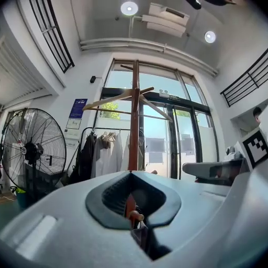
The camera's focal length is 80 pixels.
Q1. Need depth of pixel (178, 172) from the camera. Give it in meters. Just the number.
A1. 1.50

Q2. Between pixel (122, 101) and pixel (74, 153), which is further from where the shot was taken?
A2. pixel (122, 101)

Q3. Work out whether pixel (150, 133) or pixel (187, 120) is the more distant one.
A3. pixel (187, 120)

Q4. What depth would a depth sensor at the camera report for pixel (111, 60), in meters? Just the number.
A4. 2.07

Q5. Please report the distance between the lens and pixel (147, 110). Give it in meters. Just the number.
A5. 1.80

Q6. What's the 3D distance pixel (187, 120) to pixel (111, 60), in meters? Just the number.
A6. 3.05

